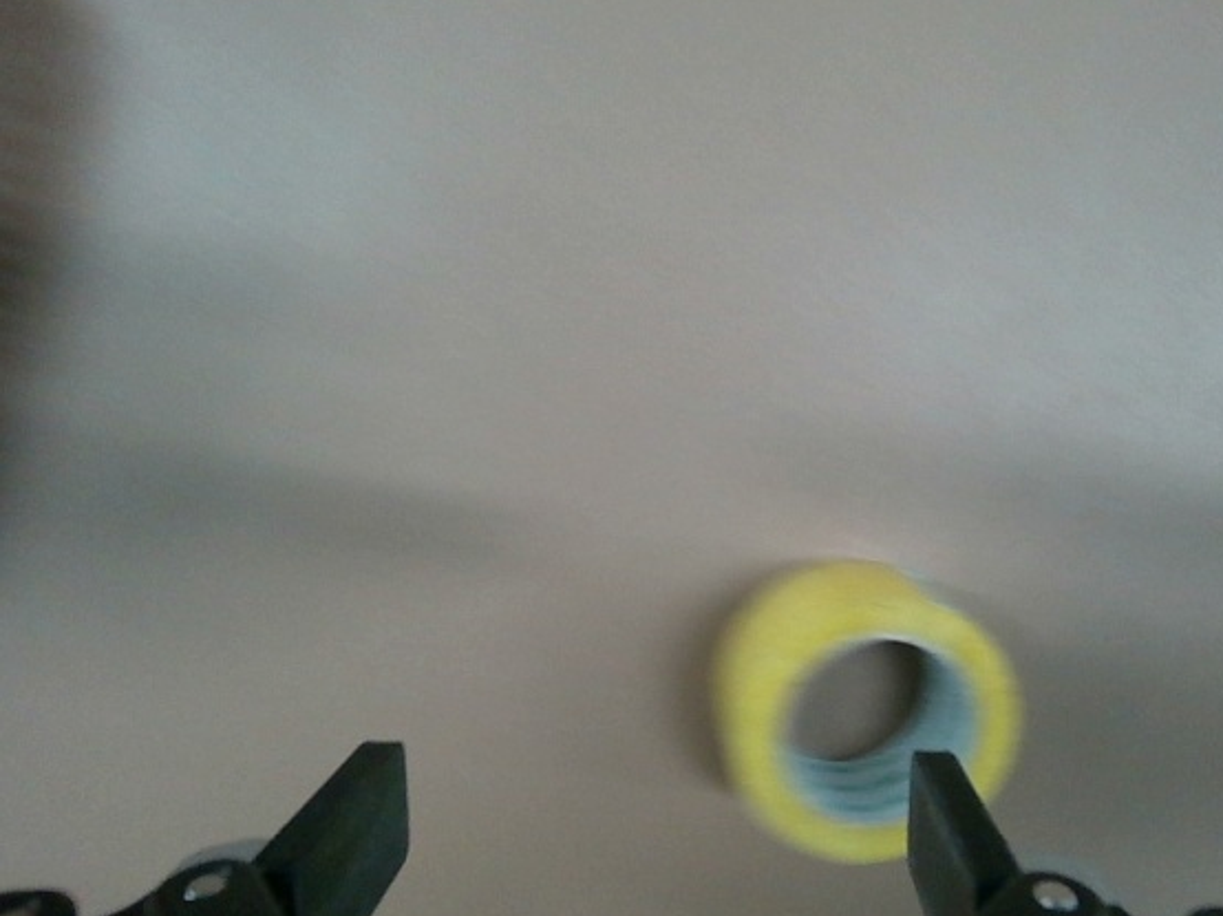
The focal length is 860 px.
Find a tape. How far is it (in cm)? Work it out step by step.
Location: (842, 811)
Edge pixels: (736, 784), (977, 625)
Size in pixels = sqrt((977 - 736)^2 + (784 - 625)^2) = 289 px
Real size: about 11.4 cm
Distance from the camera = focal length * real size / size in pixels = 860 * 11.4 / 289 = 33.9 cm
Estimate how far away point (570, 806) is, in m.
0.36
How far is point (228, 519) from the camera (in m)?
0.33
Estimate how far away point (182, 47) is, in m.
0.30
